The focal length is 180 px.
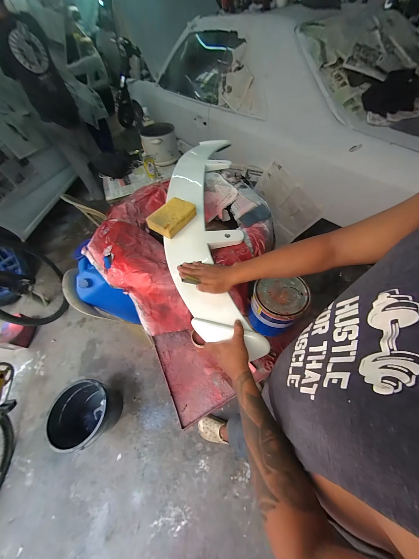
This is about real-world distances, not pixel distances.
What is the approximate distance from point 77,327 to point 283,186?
1.98 m

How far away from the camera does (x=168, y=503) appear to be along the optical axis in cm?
94.1

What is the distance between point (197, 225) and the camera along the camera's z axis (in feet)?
2.12

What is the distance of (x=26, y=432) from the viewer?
3.707ft

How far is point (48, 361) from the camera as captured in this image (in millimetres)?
1373

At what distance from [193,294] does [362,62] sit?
5.299 feet

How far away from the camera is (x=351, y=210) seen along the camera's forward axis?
1.14 m

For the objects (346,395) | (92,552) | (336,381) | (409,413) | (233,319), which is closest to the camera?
(409,413)

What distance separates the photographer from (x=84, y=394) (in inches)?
44.97

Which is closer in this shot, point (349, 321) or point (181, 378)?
point (349, 321)

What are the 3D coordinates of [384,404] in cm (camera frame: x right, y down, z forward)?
(13.5, 9.7, 14.2)

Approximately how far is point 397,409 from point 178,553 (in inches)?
56.16

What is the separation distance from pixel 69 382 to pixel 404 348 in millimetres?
1754

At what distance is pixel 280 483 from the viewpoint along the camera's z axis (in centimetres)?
23.8

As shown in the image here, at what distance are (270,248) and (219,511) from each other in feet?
4.37

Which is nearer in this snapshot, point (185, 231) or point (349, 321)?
point (349, 321)

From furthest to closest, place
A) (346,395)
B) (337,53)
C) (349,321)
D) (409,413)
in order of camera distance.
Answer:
1. (337,53)
2. (349,321)
3. (346,395)
4. (409,413)

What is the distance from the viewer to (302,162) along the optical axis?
1.19 metres

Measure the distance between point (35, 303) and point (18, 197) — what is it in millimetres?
1000

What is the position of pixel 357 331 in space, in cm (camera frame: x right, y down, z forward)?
(17.0, 6.0, 21.2)

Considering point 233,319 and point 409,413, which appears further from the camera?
point 233,319

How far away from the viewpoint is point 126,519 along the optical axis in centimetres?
93.0

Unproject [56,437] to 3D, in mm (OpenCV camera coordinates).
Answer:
(-744, 767, 896)
